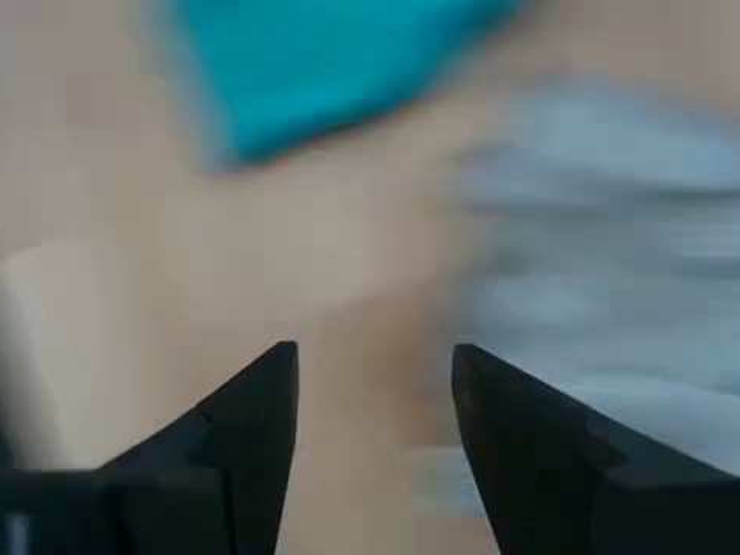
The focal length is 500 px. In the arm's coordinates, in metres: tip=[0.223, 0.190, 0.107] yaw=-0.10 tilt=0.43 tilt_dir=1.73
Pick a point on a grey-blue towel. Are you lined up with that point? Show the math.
Grey-blue towel: pixel (646, 245)
Spot straight below the gripper: (392, 330)
Offset right in the image ≈ 0.112 m
Offset up in the image ≈ 0.037 m
Image right, in the arm's axes = (cos(yaw), sin(yaw)) = (cos(-0.10), sin(-0.10)) = (0.995, -0.100)
Image up, in the arm's axes = (-sin(yaw), cos(yaw)) = (0.100, 0.995)
Move = offset right × image right + offset up × image up = 0.112 × (0.995, -0.100) + 0.037 × (0.100, 0.995) = (0.115, 0.026) m
New position = tip + move = (0.223, 0.190) + (0.115, 0.026) = (0.338, 0.216) m
Length of the move = √(0.115² + 0.026²) = 0.118 m
Lined up (within 0.02 m)? 0.118 ≥ 0.02, so no
